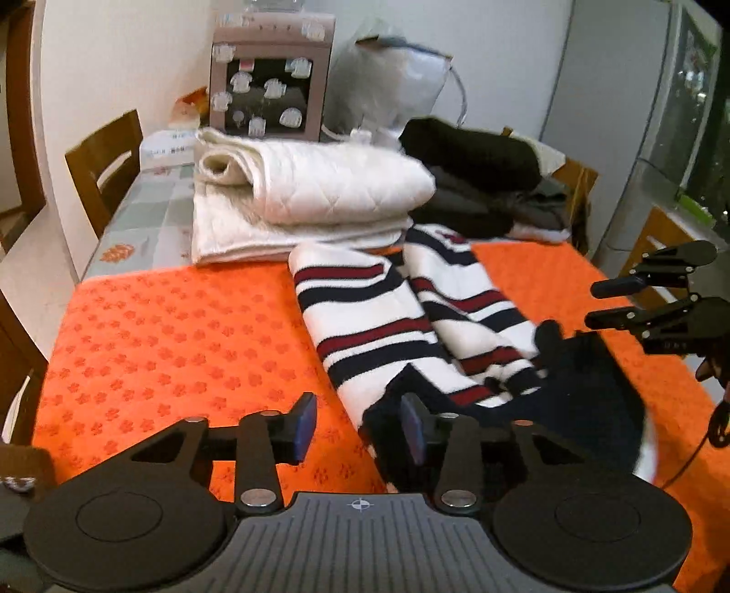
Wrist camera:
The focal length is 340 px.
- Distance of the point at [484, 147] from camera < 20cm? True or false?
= False.
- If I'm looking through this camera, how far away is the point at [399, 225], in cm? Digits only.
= 42
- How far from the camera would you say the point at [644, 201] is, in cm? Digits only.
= 87
